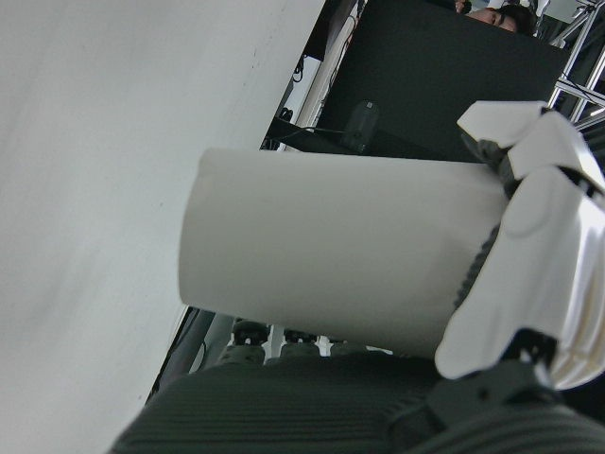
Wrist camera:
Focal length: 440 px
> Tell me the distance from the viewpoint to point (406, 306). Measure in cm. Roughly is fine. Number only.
12
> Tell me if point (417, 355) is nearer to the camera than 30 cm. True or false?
true
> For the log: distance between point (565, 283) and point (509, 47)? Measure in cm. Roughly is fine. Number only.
68
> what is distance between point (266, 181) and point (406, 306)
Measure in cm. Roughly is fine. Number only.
5
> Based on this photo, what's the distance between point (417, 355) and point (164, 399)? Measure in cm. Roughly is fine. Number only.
7
